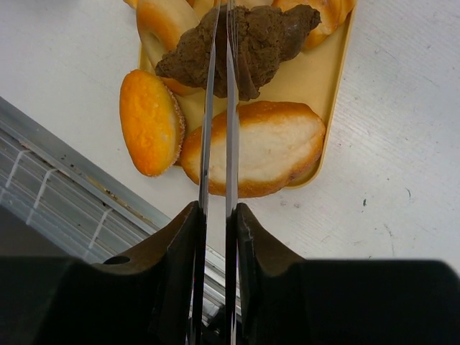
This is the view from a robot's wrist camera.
The width of the small orange roll at pixel (151, 114) is 6 cm.
The estimated length of the small orange roll at pixel (151, 114) is 11 cm.
Straight-line distance, the tray at pixel (309, 78) to the croissant at pixel (331, 18): 6 cm.
